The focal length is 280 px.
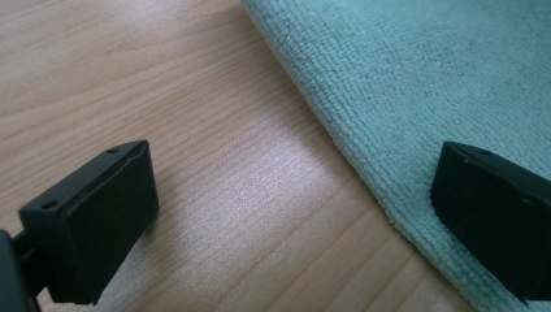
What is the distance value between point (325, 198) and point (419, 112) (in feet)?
0.149

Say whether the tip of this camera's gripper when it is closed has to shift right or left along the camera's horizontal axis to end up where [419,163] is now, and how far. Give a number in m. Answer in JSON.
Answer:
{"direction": "right", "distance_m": 0.037}

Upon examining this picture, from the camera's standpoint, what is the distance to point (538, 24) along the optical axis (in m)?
0.125

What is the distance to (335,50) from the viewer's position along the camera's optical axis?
101 mm

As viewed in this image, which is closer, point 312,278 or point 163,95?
point 312,278

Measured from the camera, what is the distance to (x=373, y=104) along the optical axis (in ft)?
0.322

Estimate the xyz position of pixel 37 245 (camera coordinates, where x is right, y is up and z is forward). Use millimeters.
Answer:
(-45, -17, 53)

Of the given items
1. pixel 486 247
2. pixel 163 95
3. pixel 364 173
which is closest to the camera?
pixel 486 247

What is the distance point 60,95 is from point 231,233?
0.088 m

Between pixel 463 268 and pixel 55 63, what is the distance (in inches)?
6.50

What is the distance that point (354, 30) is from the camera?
0.107m

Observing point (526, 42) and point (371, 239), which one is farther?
point (526, 42)

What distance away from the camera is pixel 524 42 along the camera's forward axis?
0.120 meters

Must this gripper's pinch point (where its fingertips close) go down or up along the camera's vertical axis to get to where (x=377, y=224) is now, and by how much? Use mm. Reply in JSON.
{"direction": "down", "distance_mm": 21}

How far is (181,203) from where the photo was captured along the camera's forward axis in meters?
0.096

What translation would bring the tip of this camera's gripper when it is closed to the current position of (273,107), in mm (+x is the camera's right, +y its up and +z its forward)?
(-11, 21, 0)

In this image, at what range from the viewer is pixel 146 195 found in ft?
0.257

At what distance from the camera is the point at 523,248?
2.39 inches

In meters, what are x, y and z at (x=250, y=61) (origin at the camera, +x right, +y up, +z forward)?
(-0.011, 0.040, 0.121)

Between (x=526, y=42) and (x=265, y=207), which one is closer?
(x=265, y=207)

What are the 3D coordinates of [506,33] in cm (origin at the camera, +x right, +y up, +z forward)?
(10.0, 5.4, 12.2)

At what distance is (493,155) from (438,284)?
41 mm

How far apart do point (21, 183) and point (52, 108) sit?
3.0 cm

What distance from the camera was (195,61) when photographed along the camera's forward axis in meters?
0.119

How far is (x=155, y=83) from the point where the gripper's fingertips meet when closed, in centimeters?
6.7

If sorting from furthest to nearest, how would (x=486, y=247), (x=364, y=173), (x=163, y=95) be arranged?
(x=163, y=95), (x=364, y=173), (x=486, y=247)
